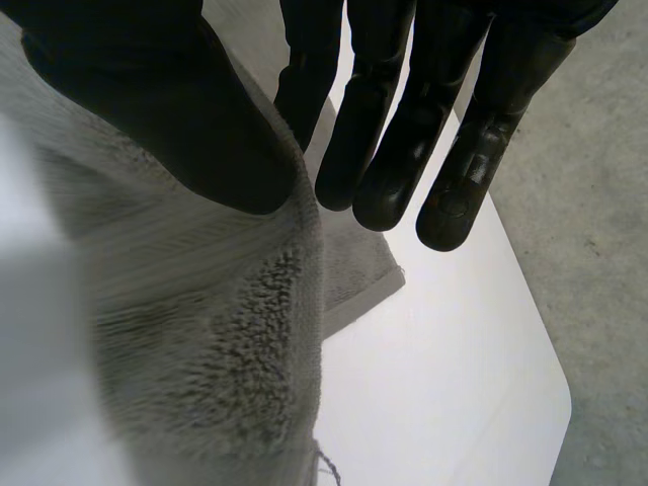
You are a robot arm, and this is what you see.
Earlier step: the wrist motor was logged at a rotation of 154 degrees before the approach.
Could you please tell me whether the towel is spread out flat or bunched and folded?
The towel is bunched and folded rather than spread out flat.

Along the viewing direction, how far away is the spot at (571,313)? Roughly is fine.
62 centimetres.

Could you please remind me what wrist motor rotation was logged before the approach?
154 degrees

Which is the closer of the two, the spot at (383,392) or the white table at pixel (444,385)?
The spot at (383,392).

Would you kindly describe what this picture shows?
A black robotic hand is at a grey terry towel over a white table with rounded corners, with a grey concrete-like floor visible to the side.

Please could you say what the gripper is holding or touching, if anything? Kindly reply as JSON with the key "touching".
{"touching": "grey towel"}

